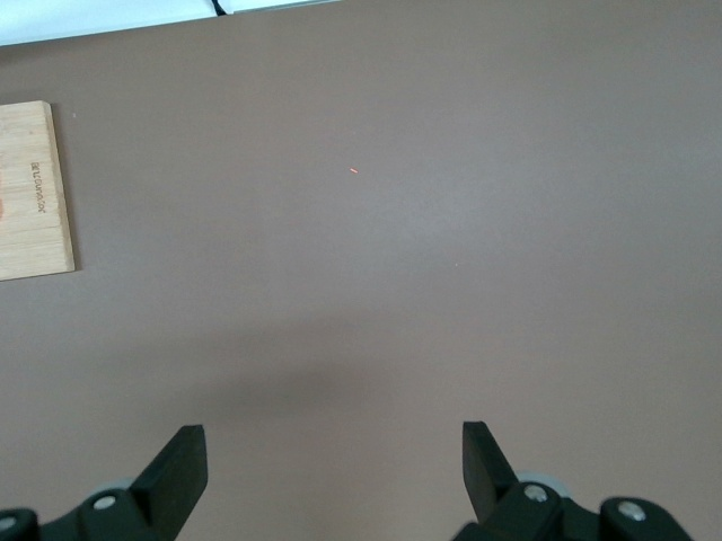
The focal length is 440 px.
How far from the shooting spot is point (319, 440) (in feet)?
2.033

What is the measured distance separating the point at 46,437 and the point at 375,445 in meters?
0.474

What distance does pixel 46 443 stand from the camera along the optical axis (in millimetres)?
624

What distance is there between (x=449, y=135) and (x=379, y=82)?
0.402 feet

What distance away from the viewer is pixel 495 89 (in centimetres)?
60.6

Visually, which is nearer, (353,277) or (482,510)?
(482,510)

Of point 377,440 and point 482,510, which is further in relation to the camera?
point 377,440

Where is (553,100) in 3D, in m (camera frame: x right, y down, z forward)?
(0.265, -0.240, 0.606)

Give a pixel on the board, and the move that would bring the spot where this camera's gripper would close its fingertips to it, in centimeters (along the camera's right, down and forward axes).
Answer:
(34, 192), offset (-44.8, -17.2, 43.9)

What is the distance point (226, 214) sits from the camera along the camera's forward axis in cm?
61.5

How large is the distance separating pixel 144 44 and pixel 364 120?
33.0 cm

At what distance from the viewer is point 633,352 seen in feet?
2.007

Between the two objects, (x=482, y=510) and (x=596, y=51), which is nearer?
(x=482, y=510)

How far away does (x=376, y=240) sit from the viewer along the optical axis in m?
0.613

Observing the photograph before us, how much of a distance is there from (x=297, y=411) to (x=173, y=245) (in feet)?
0.968

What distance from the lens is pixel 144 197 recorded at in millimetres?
616

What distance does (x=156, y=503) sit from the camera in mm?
116

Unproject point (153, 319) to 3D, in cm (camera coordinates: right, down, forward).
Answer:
(-29.9, 6.7, 61.9)
